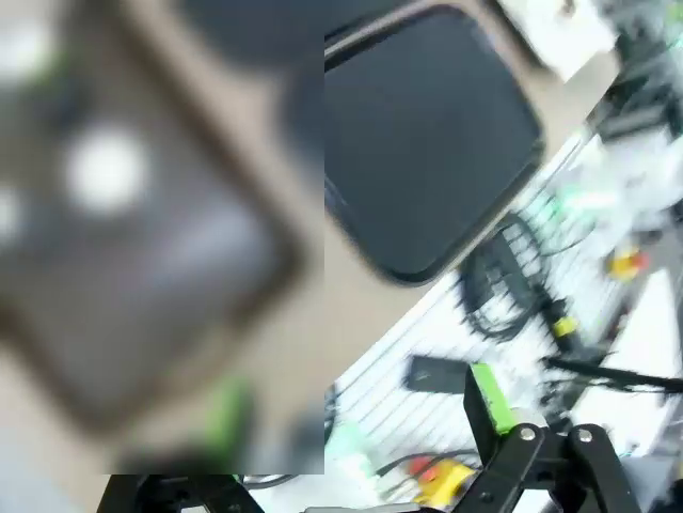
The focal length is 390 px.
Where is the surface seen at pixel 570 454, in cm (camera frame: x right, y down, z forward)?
(6.4, 5.4, 8.5)

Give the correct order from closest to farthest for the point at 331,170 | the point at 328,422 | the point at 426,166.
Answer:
the point at 331,170 → the point at 426,166 → the point at 328,422

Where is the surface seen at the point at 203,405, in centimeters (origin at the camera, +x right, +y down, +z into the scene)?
(-13.6, 14.1, 34.6)

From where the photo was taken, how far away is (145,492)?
9.0cm

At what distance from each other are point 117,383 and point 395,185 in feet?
1.157

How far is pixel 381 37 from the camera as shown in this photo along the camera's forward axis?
1.347 ft

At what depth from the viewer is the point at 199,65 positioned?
0.341 metres

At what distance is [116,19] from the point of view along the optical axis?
0.996 ft

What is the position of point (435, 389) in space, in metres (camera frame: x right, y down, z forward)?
(0.159, 0.215, 0.616)

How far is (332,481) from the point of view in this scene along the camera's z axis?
509mm

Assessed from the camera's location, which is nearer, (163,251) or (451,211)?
(163,251)

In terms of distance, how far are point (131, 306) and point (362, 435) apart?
40.8 cm

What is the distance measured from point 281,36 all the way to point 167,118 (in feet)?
0.500

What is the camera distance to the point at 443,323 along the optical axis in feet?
2.064

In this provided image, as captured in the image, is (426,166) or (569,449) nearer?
(569,449)

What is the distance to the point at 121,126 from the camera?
1.027 feet

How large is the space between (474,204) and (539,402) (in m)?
0.541

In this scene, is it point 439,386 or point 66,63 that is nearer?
point 66,63

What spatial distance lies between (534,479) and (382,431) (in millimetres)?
536

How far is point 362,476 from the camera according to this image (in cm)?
52.5

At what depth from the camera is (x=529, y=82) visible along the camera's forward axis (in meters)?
0.499

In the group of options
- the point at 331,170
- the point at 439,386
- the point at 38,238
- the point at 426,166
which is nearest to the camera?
the point at 38,238

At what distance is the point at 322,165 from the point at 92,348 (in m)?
0.292
